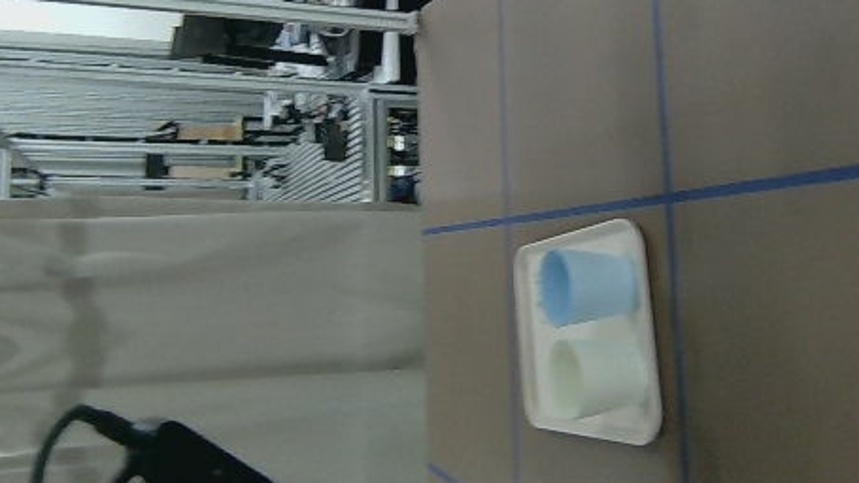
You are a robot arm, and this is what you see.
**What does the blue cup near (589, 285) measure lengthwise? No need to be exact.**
It measures roughly 10 centimeters.

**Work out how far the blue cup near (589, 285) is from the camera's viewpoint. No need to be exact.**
I'd say 83 centimeters.

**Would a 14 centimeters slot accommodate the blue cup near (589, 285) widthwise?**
Yes

